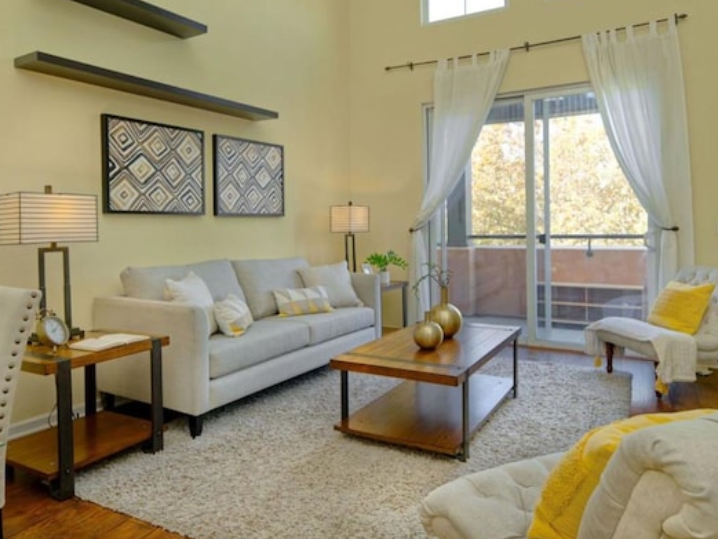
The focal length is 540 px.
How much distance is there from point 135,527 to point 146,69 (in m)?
2.92

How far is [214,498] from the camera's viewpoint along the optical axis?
2.31m

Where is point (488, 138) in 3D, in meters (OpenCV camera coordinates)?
(1.27, -1.28, 5.24)

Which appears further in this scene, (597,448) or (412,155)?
(412,155)

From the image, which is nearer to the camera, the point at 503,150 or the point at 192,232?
the point at 192,232

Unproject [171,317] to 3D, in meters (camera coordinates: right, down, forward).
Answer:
(-1.02, 0.26, 2.94)

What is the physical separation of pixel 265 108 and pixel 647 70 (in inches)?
128

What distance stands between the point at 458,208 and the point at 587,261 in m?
1.33

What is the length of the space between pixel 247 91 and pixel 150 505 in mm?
3382

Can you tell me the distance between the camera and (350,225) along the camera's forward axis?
5.26m

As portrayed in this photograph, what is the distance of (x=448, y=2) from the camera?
542 cm

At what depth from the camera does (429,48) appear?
5456mm

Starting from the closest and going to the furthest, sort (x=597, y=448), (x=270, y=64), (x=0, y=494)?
1. (x=597, y=448)
2. (x=0, y=494)
3. (x=270, y=64)

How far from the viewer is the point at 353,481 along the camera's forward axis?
8.00 ft

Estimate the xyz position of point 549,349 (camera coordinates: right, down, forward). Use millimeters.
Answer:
(1755, 735, 4975)

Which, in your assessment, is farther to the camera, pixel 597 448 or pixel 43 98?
pixel 43 98

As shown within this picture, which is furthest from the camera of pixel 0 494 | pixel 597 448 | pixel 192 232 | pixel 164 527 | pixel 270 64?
pixel 270 64

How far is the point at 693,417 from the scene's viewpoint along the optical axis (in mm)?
1019

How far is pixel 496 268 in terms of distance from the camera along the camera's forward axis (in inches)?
208

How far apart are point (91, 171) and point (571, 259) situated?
3.96 metres

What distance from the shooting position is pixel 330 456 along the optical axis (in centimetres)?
270

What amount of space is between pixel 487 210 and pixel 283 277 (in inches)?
84.8

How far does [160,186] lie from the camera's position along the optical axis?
3779 millimetres
